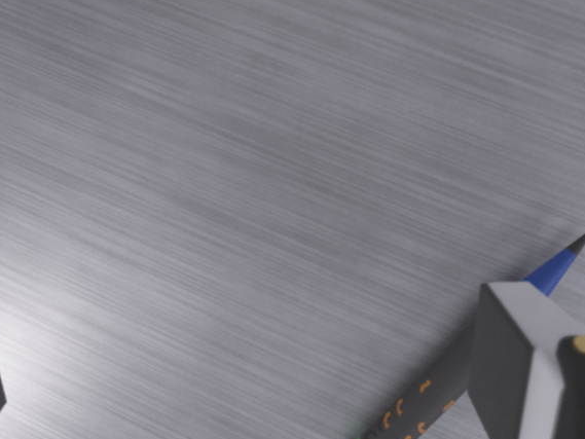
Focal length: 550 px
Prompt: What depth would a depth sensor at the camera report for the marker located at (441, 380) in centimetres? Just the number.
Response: 16.4

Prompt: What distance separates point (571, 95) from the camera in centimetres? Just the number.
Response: 15.7

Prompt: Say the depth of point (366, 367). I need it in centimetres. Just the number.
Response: 18.0

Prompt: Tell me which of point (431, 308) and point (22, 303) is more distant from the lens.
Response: point (22, 303)

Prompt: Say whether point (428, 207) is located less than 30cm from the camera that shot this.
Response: Yes

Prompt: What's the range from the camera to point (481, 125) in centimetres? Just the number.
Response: 16.2

